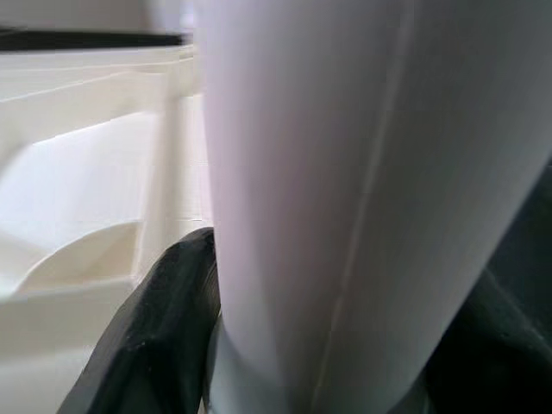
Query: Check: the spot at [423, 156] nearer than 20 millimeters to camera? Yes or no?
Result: no
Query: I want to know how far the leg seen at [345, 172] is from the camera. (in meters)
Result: The leg seen at [345, 172] sits about 0.05 meters away.
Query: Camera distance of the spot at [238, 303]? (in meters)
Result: That's 0.06 meters.
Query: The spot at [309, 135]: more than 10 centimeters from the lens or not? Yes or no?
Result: no
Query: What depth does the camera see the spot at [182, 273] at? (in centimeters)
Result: About 6 centimeters from the camera.
